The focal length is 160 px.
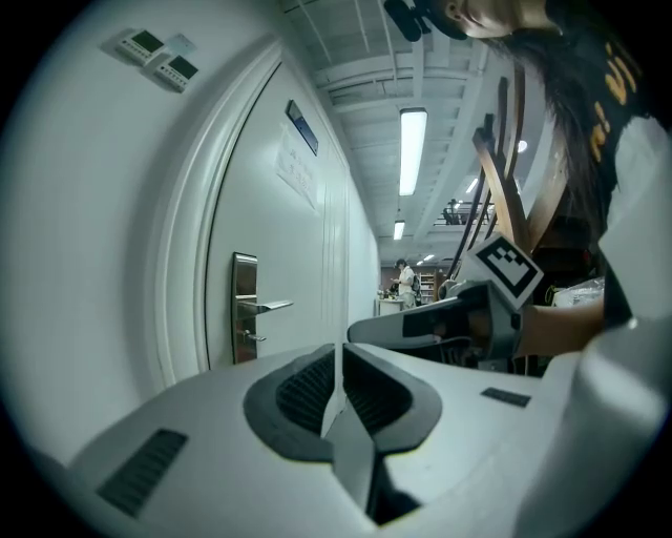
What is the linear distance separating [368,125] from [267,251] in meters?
1.640

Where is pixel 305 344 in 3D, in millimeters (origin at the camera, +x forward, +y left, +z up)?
(611, 133, -315)

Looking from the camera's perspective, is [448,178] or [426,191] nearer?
[448,178]

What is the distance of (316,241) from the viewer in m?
0.737

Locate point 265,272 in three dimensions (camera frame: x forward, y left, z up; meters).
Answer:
(0.425, 0.204, -0.013)

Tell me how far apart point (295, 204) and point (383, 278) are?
3530 mm

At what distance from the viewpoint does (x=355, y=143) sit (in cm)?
147.0

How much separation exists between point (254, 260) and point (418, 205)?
10.497 ft

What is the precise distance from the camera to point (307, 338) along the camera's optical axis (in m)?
0.631

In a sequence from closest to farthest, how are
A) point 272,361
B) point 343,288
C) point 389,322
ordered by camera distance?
1. point 272,361
2. point 389,322
3. point 343,288

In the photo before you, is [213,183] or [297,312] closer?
[213,183]

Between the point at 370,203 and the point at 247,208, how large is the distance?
2.787m

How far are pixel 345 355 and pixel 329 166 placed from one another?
1049 mm

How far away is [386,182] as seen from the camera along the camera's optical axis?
2152mm

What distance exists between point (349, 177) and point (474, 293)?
154.1 cm

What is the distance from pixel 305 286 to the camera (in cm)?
63.5

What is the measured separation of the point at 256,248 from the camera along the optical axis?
396 millimetres

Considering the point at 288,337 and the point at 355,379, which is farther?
the point at 288,337

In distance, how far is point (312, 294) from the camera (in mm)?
692

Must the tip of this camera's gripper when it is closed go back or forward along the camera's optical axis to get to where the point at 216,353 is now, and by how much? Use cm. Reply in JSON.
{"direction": "forward", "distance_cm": 15.5}

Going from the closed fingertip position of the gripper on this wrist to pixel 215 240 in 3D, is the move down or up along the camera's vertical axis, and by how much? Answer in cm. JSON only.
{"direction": "up", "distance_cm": 11.2}

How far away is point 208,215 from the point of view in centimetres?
26.3

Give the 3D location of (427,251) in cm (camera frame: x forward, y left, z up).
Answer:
(364.1, -226.6, 40.9)

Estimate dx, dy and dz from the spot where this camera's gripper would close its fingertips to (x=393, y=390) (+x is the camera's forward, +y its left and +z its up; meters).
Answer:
(-0.049, -0.018, -0.004)

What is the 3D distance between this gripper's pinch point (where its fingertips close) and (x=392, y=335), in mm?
38

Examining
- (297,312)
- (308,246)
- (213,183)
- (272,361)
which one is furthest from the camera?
(308,246)

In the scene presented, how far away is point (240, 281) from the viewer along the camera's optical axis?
0.334 meters
